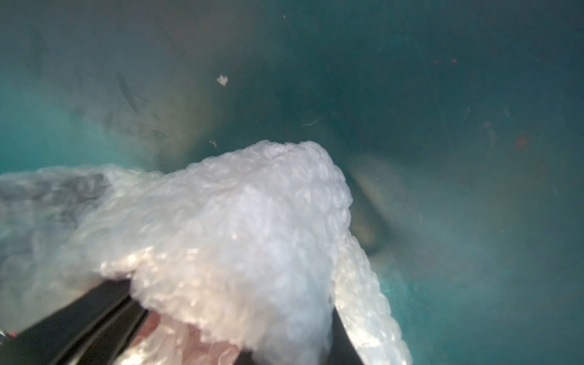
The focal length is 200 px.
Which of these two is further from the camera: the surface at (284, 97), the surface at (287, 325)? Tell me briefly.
The surface at (284, 97), it's more distant.
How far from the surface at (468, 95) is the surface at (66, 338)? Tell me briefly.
17.6 centimetres or so.
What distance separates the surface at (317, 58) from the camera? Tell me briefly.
About 11.1 centimetres.
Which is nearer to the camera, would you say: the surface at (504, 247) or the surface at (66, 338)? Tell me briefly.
The surface at (66, 338), it seems.
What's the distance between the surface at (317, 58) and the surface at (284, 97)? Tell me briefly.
~2.6 centimetres
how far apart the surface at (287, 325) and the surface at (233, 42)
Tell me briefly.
It comes to 12.8 centimetres.
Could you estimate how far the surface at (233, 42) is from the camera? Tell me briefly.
Maybe 11.6 centimetres.
